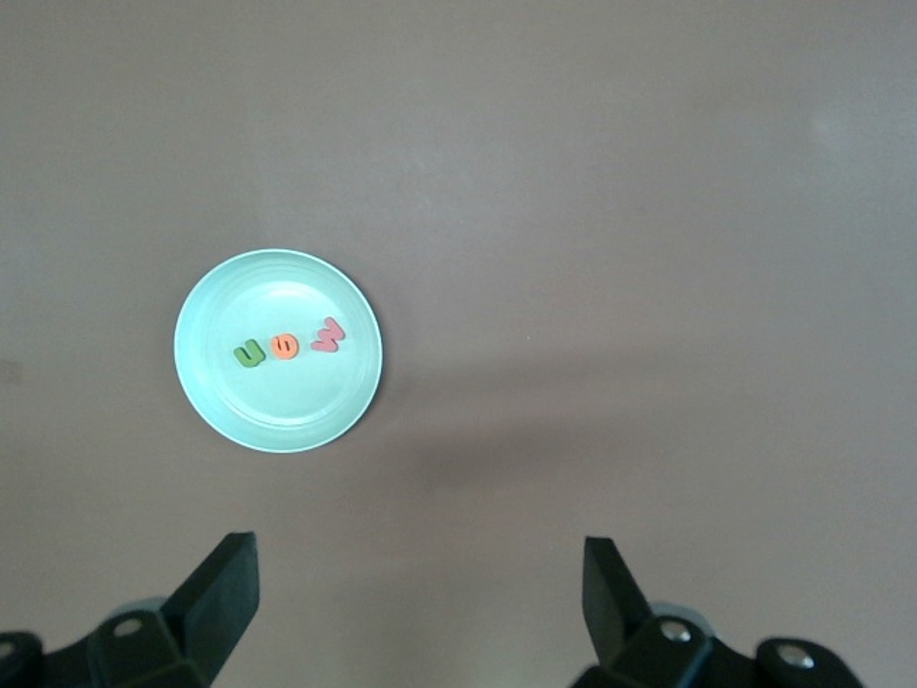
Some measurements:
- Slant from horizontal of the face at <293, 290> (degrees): 1
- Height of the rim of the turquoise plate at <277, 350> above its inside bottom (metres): 0.020
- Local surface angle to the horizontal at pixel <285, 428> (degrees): 32
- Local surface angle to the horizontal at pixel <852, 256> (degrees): 0
